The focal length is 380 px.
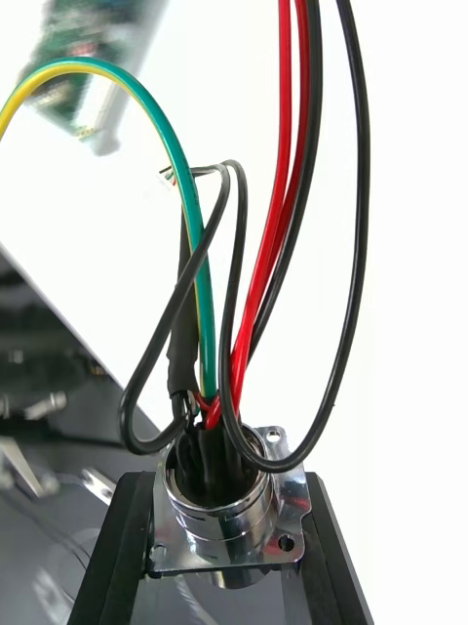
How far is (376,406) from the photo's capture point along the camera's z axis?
352 millimetres

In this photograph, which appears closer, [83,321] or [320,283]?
[320,283]

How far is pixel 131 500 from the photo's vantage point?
0.319 feet

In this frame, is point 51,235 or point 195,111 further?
point 51,235

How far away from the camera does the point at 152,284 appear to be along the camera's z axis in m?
0.492

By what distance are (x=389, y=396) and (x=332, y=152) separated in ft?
0.798

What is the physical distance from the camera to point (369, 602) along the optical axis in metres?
0.347

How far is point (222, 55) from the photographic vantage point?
375mm

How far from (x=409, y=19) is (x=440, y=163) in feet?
0.469

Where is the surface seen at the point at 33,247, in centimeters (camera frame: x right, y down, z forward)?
(-32.6, -10.5, 62.9)

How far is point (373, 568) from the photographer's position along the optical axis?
34.6 centimetres

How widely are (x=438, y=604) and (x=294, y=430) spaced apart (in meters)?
0.181

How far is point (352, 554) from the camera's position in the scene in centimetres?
35.7

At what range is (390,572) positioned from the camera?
0.338 m

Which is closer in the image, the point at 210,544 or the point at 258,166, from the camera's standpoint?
the point at 210,544

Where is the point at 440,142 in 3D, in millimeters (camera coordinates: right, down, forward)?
(184, -149, 332)

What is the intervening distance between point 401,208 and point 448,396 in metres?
0.171

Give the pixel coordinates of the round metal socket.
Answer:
[226,517]
